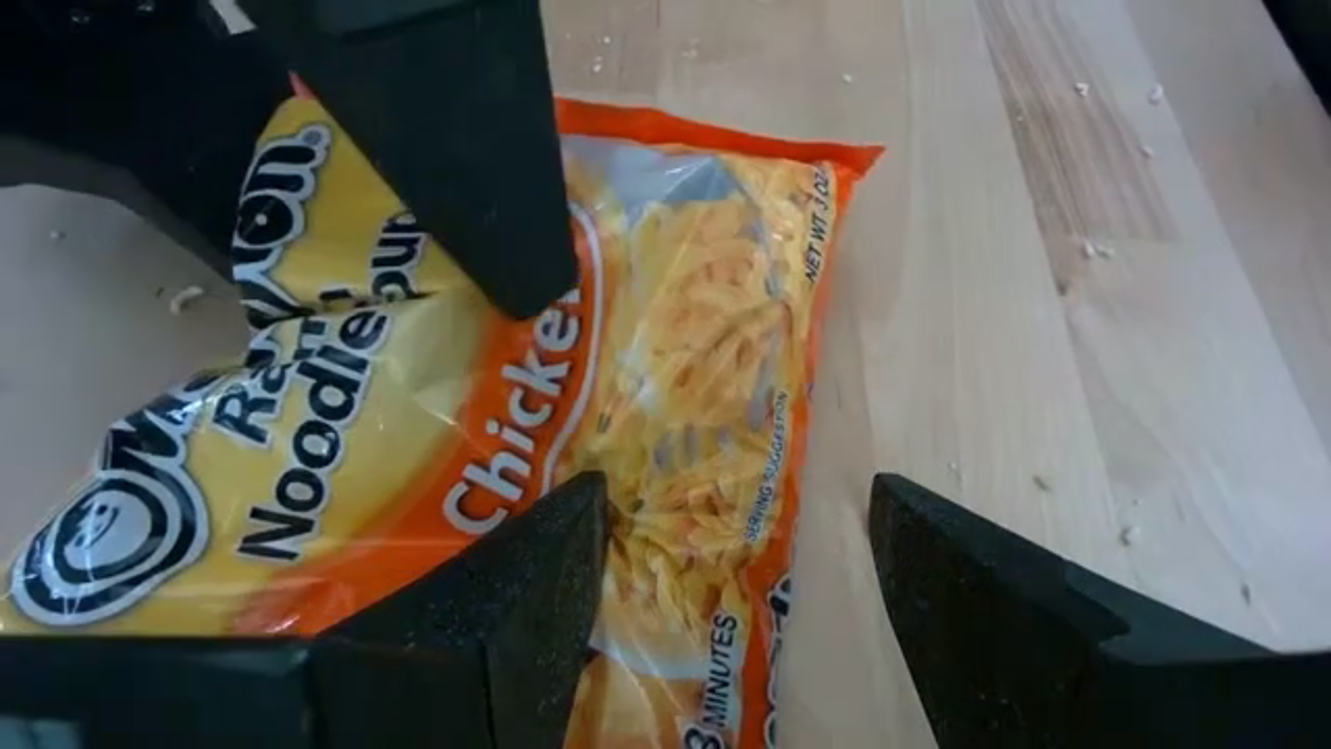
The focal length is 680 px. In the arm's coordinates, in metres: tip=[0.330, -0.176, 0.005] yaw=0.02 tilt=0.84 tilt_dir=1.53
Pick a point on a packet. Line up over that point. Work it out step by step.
Packet: at (687, 356)
Going straight down, the gripper lands at: (730, 507)
Gap right in the picture ~ -0.007 m
Gap up in the picture ~ 0.026 m
Picture right, in the arm's axes = (cos(yaw), sin(yaw)) = (cos(0.02), sin(0.02)) = (1.000, 0.020)
Picture up, in the arm's axes = (-sin(yaw), cos(yaw)) = (-0.020, 1.000)
Move = gap right * picture right + gap up * picture up = -0.007 * (1.000, 0.020) + 0.026 * (-0.020, 1.000) = (-0.008, 0.026) m
Target = tip + move = (0.330, -0.176) + (-0.008, 0.026) = (0.322, -0.150) m
Distance to move = sqrt((-0.008)**2 + 0.026**2) = 0.027 m
Lined up before moving (within 0.02 m)? 0.027 >= 0.02, so no
